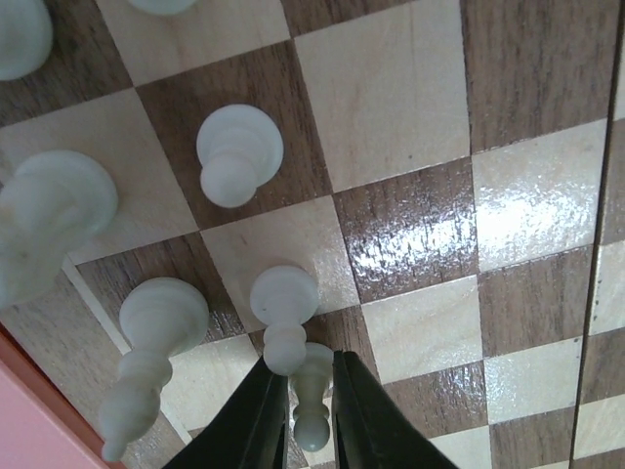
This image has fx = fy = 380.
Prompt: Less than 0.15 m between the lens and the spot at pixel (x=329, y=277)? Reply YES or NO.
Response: YES

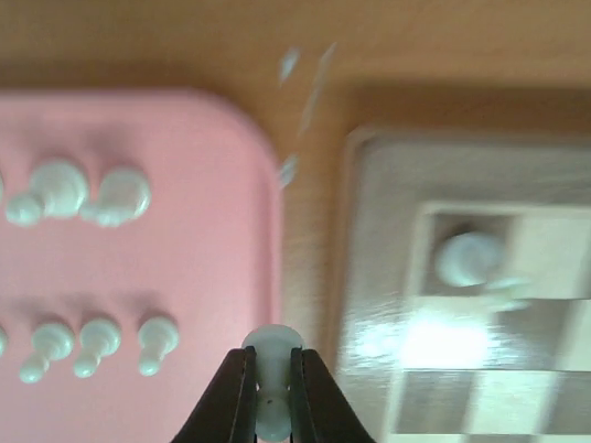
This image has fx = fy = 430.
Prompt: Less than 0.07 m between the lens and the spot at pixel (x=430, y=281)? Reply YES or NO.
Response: NO

